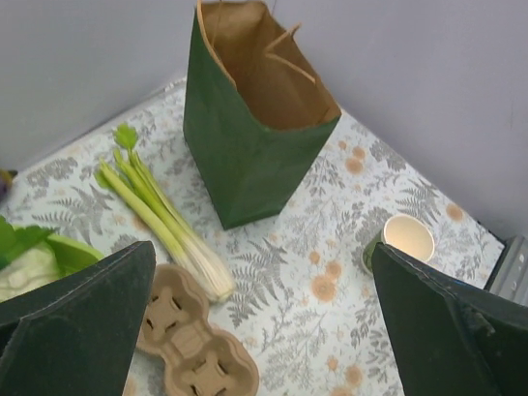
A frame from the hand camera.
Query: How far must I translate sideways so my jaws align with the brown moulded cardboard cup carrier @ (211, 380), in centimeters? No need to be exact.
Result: left by 7
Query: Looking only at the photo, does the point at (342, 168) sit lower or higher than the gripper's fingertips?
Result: higher
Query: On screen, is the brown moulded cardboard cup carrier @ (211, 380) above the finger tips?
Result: no
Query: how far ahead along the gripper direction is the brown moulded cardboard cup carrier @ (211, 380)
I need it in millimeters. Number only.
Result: 60
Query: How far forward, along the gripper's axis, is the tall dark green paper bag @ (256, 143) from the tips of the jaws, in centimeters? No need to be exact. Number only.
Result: 26
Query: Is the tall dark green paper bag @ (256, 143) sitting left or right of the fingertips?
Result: left
